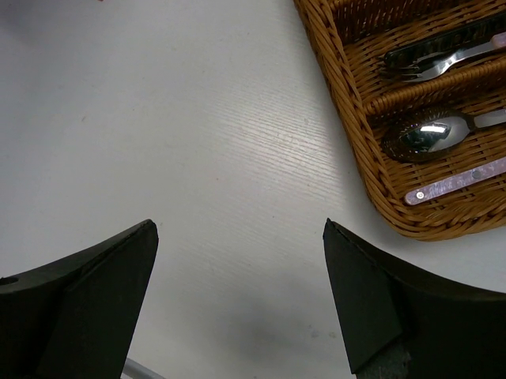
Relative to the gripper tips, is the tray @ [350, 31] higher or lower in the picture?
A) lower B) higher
B) higher

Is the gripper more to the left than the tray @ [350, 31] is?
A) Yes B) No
A) Yes

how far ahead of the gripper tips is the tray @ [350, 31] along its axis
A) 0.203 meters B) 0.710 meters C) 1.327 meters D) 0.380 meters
A) 0.203 meters

